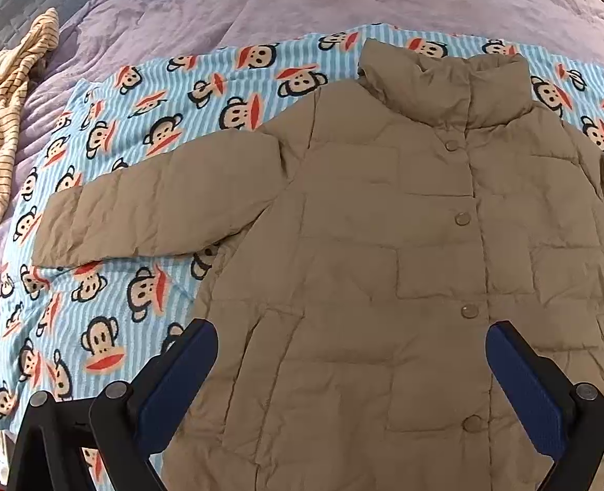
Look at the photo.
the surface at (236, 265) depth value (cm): 33.9
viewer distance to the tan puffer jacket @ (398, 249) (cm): 30.5
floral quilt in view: False.
